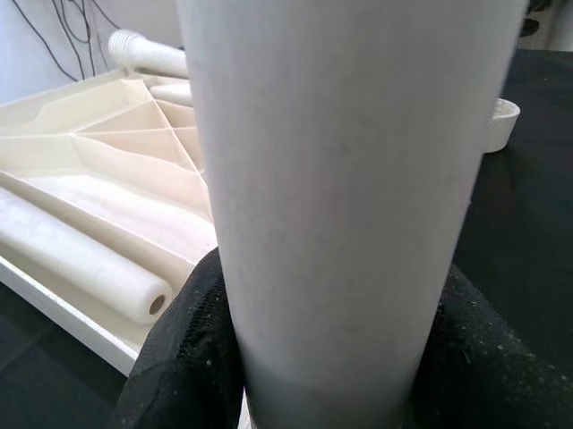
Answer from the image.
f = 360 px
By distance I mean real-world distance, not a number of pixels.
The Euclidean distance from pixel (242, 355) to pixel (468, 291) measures forty-one millimetres.
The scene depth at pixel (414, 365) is sixty-two millimetres.
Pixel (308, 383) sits fifty-seven millimetres from the camera.
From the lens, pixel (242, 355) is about sixty-four millimetres away.
